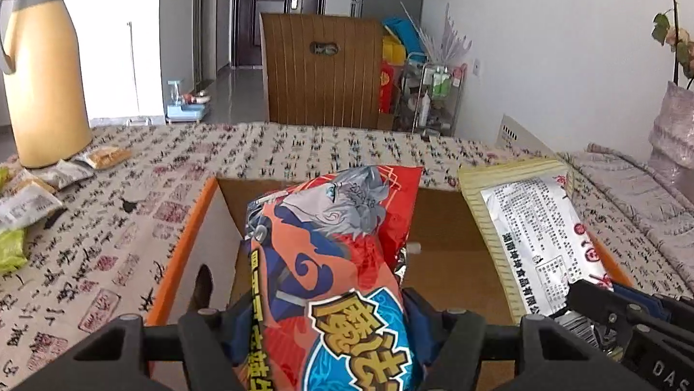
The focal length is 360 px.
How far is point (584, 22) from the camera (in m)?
0.852
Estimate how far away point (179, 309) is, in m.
0.185
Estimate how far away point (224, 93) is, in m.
3.223
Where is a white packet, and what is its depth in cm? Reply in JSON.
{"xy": [38, 203], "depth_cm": 30.3}
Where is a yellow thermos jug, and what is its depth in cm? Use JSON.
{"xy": [41, 107], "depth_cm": 38.0}
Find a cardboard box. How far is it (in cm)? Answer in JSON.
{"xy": [454, 272], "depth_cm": 31.5}
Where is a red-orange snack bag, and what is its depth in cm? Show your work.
Position in the image: (328, 240)
Endpoints: (252, 284), (399, 285)
Size in the image = sqrt((399 - 252)^2 + (285 - 284)^2) = 147 px
True size ≈ 5.6 cm
Distance = focal length * true size / size in the image = 360 * 5.6 / 147 = 13.7 cm
